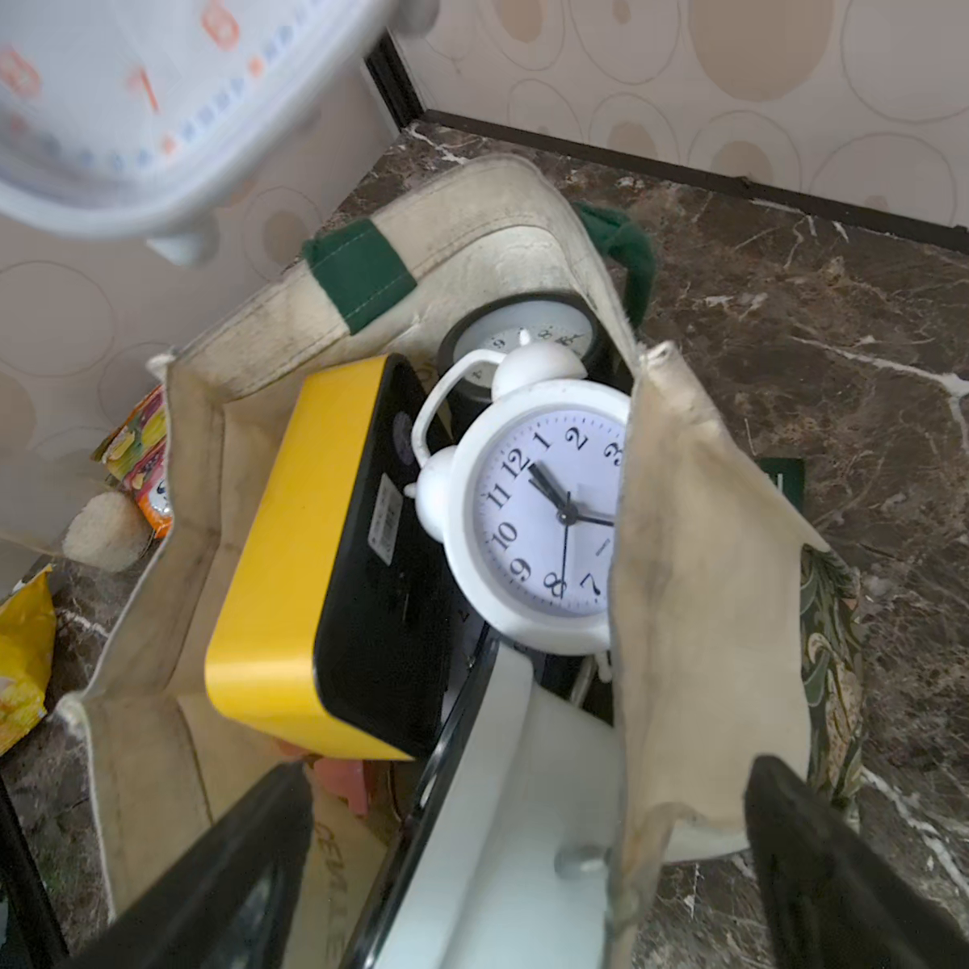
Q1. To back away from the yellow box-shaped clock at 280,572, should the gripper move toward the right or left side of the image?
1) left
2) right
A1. 2) right

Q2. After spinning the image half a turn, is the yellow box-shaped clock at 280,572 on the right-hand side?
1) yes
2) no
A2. 1) yes

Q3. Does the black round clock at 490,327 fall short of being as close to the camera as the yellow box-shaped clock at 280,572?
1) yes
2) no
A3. 1) yes

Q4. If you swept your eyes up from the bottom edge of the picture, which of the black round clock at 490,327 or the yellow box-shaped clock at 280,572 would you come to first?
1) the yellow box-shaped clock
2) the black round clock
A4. 1) the yellow box-shaped clock

